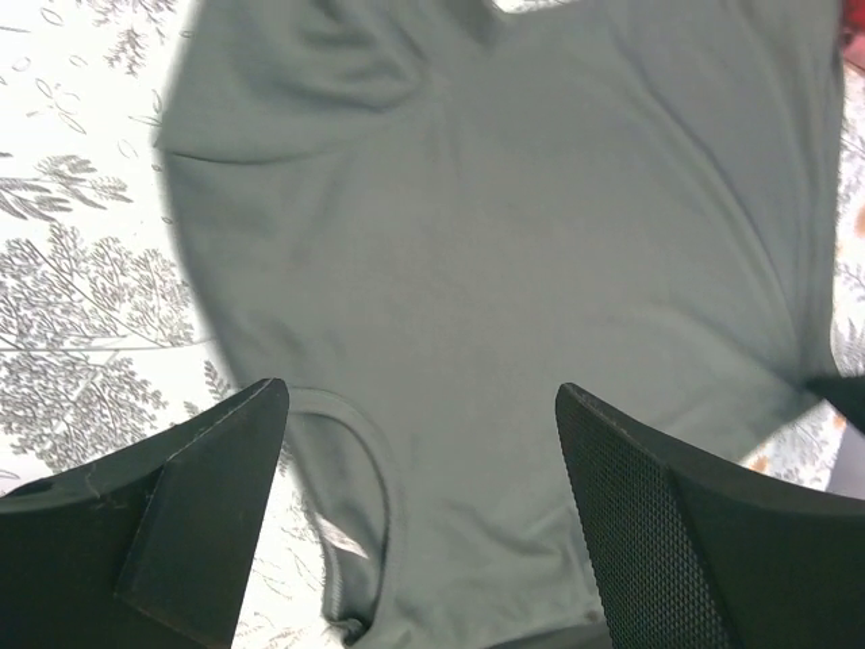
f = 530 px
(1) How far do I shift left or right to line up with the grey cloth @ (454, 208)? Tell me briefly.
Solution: Roughly 2cm to the right.
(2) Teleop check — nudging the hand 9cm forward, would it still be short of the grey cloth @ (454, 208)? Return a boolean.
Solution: true
